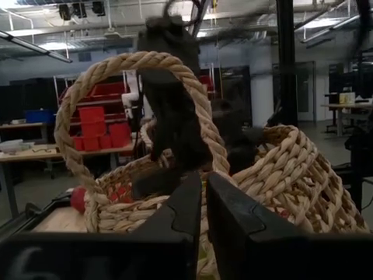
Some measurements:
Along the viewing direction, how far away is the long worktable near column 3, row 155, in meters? around 2.231 m
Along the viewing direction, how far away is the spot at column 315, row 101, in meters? around 4.825 m
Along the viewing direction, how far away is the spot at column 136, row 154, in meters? around 2.060 m
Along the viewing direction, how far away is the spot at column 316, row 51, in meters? around 4.759 m
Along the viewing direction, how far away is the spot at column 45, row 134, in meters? around 3.853 m
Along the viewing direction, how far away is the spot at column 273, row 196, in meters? around 0.198 m
